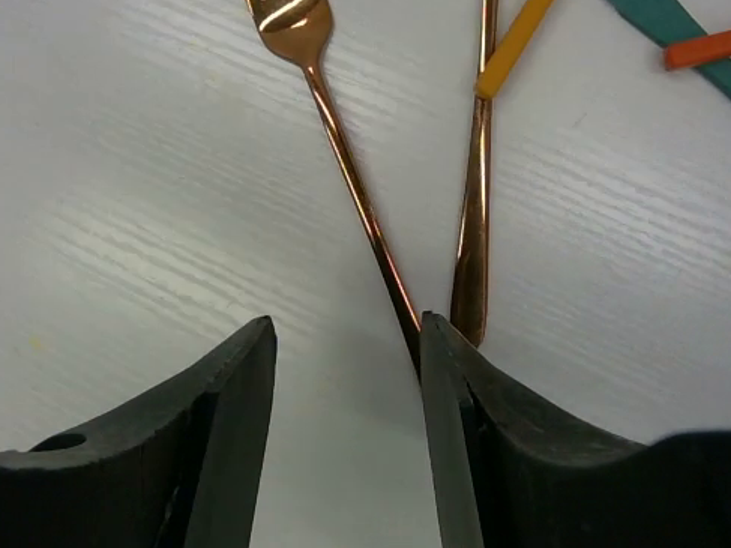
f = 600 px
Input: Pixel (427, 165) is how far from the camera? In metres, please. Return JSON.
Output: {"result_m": 0.181}
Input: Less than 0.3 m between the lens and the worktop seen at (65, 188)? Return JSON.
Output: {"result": true}
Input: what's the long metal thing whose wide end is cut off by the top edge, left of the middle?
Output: a copper-coloured fork
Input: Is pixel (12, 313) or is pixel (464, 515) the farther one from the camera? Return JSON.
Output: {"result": "pixel (12, 313)"}
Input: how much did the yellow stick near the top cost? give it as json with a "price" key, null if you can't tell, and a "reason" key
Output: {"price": null, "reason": "can't tell the price from a photo"}
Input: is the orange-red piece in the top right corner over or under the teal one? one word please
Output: over
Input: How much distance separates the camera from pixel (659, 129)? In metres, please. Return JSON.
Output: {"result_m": 0.173}
